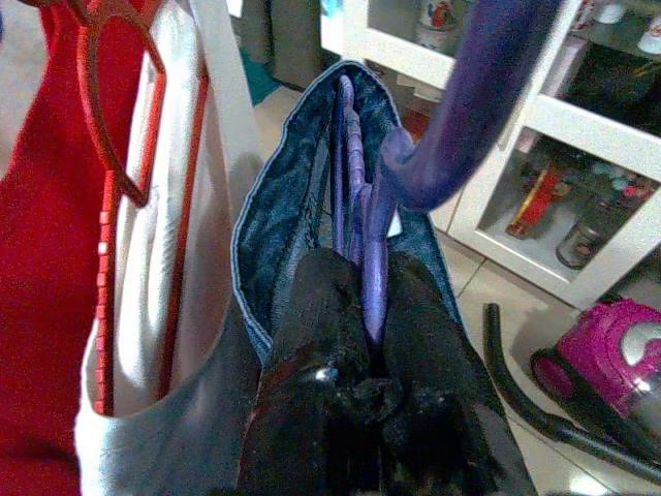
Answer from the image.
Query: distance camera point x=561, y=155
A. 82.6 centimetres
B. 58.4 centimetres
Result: A
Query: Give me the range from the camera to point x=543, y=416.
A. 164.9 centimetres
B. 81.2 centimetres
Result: B
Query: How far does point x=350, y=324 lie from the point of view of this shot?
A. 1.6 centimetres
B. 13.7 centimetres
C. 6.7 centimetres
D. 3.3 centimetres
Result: C
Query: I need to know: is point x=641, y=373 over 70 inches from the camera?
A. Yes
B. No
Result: B
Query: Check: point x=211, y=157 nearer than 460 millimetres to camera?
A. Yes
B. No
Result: A
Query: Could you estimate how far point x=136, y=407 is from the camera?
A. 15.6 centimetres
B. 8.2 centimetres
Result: A
